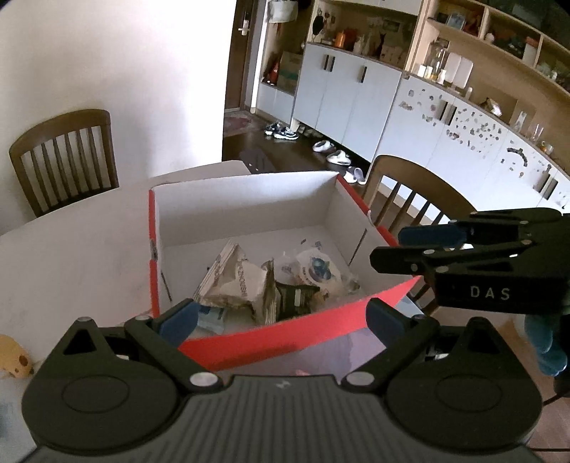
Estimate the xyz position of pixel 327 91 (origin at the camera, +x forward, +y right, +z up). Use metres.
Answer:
(2.048, 0.394, 1.266)

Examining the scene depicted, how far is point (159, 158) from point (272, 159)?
47.28 inches

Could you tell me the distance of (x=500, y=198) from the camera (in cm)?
128.3

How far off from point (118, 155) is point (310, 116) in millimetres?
1858

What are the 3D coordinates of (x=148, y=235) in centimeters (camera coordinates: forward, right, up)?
(39.3, -21.8, 0.3)

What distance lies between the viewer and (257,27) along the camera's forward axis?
7.310ft

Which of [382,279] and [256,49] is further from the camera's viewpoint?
[256,49]

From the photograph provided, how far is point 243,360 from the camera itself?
0.263m

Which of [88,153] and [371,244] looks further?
[88,153]

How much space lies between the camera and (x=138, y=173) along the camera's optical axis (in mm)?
1114

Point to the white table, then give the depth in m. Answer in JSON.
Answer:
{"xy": [71, 256], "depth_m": 0.330}

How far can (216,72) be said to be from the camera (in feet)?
3.342

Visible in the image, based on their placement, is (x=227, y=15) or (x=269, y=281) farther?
(x=227, y=15)

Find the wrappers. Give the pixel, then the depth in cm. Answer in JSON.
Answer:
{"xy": [246, 285], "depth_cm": 30.8}

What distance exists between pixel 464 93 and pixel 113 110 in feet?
7.124

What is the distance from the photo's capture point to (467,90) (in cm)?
136.7

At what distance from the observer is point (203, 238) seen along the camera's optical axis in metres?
0.399

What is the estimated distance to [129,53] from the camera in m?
0.714

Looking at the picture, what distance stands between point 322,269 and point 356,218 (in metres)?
0.094
